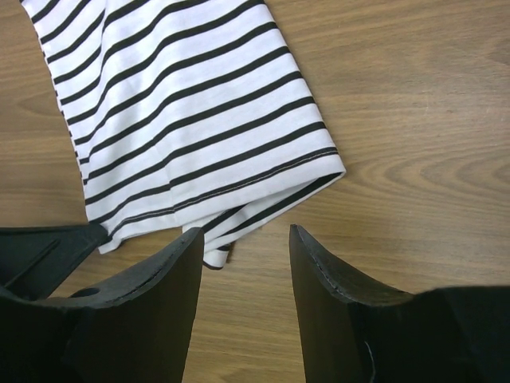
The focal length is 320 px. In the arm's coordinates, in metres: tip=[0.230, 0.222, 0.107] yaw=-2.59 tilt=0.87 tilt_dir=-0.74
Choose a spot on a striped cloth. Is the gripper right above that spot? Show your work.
Striped cloth: pixel (197, 129)
Where the gripper would land: (286, 215)
Error right in the picture ≈ -0.059 m
Error up in the picture ≈ 0.062 m
Picture right, in the arm's axes = (cos(yaw), sin(yaw)) = (cos(-2.59), sin(-2.59)) = (-0.852, -0.524)
Picture up, in the arm's axes = (-sin(yaw), cos(yaw)) = (0.524, -0.852)
Move = error right × picture right + error up × picture up = -0.059 × (-0.852, -0.524) + 0.062 × (0.524, -0.852) = (0.083, -0.022) m
New position = tip + move = (0.230, 0.222) + (0.083, -0.022) = (0.313, 0.200) m
Distance to move = √(0.083² + (-0.022)²) = 0.086 m
Lined up (within 0.02 m)? 0.086 ≥ 0.02, so no
